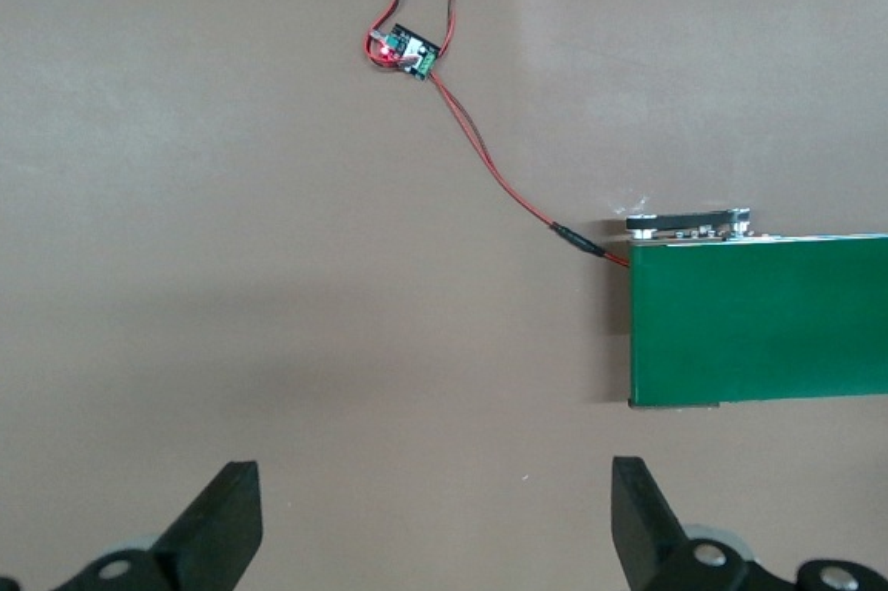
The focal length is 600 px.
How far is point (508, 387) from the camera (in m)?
0.616
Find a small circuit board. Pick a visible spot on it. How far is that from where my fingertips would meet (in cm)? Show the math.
Where the fingertips would meet: at (439, 472), depth ≈ 16.4 cm
Small circuit board: at (419, 56), depth ≈ 56.3 cm
Forward = object depth - fingertip depth = 56.3 - 16.4 = 39.9 cm
Right of the fingertips ≈ -4.4 cm
Down from the fingertips ≈ -24.2 cm
Total distance = sqrt(forward^2 + right^2 + down^2) = sqrt(39.9^2 + (-4.4)^2 + (-24.2)^2) = 46.9 cm
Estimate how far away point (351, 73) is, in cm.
57.4
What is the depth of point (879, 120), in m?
0.585
